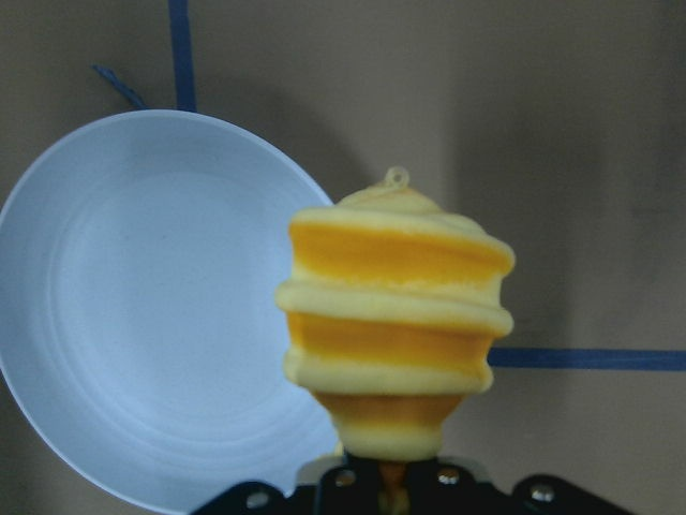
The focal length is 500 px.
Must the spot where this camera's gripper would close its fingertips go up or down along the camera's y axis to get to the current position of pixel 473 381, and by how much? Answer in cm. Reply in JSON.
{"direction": "up", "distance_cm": 2.8}

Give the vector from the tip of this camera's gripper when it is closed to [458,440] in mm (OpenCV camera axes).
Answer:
(45, 35, 92)

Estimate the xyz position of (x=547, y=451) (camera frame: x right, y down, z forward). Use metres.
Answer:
(0.100, 0.096, 0.246)

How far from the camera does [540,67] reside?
0.714 ft

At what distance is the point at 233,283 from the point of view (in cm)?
25.5

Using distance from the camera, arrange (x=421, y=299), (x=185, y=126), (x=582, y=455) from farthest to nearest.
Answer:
(x=582, y=455), (x=185, y=126), (x=421, y=299)

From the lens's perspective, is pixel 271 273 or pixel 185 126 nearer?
pixel 185 126

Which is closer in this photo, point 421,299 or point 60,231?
point 421,299

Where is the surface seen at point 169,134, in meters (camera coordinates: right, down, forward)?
(-0.081, -0.056, 0.229)

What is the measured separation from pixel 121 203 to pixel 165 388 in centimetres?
10.2

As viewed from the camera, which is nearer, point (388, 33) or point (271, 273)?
point (388, 33)

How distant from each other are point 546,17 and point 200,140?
16.2 cm

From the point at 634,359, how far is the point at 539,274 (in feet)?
0.195

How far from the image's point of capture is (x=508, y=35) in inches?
8.57

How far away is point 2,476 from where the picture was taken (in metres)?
0.307

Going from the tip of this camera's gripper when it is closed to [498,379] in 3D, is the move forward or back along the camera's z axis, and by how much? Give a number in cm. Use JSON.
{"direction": "forward", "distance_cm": 8.4}

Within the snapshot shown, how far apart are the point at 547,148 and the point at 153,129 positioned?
178 millimetres

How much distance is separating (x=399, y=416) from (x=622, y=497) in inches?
7.60

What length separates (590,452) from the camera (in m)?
0.242

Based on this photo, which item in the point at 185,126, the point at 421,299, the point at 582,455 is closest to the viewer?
the point at 421,299

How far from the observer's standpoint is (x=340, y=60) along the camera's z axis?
23.1cm

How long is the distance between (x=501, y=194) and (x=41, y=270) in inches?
9.35

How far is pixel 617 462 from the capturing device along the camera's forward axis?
0.791ft

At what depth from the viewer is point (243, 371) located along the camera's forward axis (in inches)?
10.29

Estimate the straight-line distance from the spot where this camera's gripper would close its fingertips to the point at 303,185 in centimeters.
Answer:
11.0

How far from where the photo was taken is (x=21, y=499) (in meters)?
0.307

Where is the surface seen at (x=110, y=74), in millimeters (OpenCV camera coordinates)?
(-117, -92, 249)
